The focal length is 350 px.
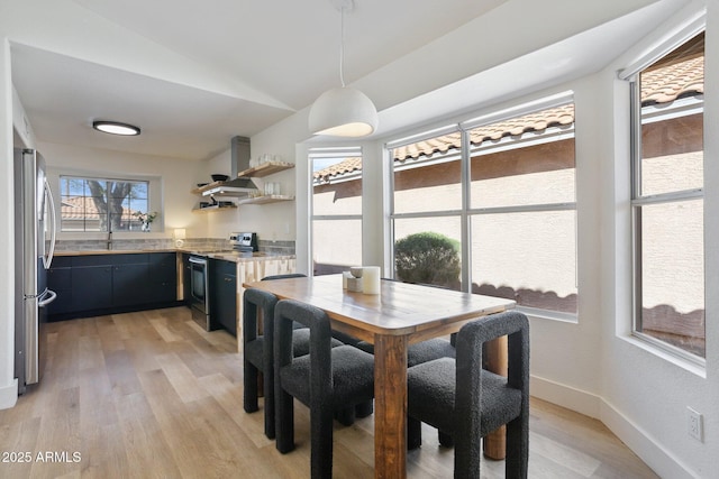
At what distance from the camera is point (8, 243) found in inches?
93.0

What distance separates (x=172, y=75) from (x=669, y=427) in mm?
4136

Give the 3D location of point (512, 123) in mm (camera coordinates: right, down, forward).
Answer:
(1211, -914, 2734)

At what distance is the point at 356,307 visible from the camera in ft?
5.65

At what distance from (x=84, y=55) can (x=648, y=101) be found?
12.5ft

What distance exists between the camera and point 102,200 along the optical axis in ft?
18.1

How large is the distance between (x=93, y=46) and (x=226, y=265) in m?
2.20

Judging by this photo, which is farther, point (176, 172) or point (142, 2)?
point (176, 172)

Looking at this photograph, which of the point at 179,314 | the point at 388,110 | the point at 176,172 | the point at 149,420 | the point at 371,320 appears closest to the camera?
the point at 371,320

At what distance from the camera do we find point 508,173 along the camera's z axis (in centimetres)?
276

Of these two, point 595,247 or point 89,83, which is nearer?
point 595,247

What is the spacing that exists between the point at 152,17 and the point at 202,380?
2.87 metres

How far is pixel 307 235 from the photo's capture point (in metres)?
3.99

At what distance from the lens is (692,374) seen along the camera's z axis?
5.08 feet

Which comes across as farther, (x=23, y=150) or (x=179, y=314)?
(x=179, y=314)

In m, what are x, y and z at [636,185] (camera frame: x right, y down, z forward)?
(1.61, -0.31, 2.01)

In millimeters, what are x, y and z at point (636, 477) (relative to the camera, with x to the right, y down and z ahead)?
(1328, 1142, 1660)

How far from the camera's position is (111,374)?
2883 millimetres

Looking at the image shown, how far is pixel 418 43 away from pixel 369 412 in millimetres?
2619

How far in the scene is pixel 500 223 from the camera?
2820 mm

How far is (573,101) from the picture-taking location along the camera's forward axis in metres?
2.35

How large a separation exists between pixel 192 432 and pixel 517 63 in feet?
9.63

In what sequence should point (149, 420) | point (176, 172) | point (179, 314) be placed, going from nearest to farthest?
point (149, 420) → point (179, 314) → point (176, 172)
